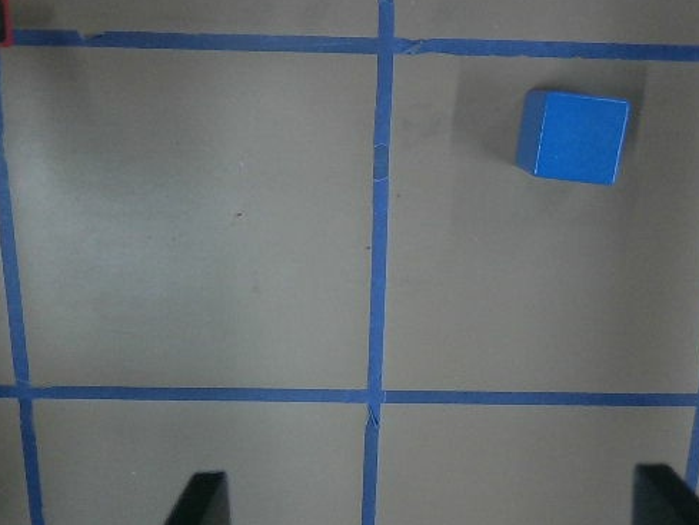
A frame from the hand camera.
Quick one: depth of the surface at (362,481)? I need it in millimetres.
Its depth is about 496 mm.

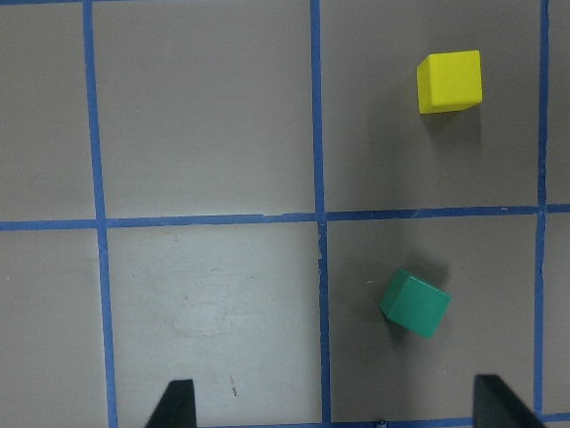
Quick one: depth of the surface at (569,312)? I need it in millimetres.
Its depth is about 502 mm.

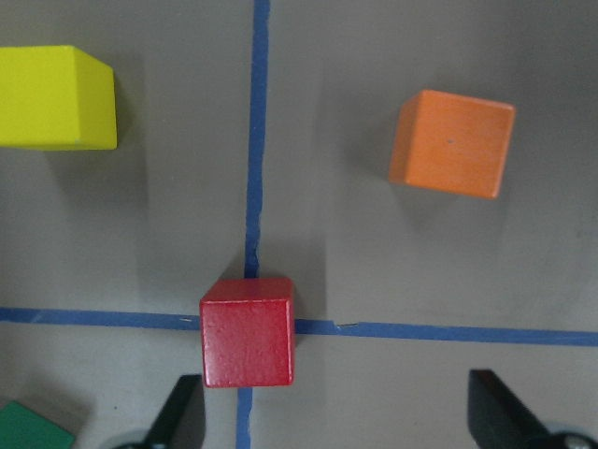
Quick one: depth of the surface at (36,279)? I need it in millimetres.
Its depth is about 244 mm.

